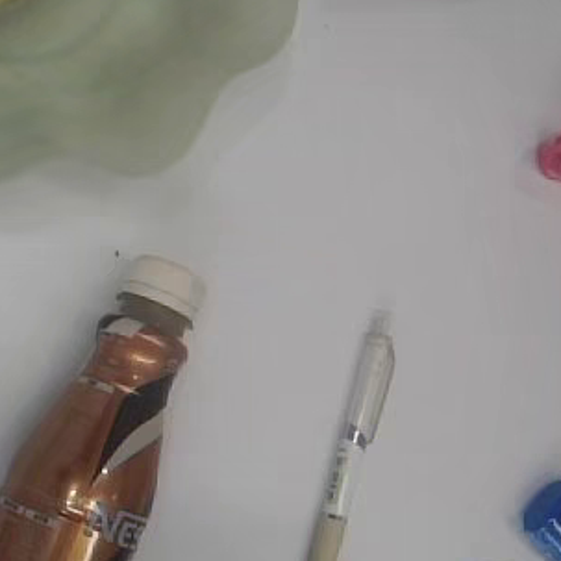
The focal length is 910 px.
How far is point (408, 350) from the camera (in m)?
0.418
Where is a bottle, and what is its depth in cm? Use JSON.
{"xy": [63, 526], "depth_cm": 32.6}
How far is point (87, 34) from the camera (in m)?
0.382
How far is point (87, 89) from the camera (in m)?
0.382
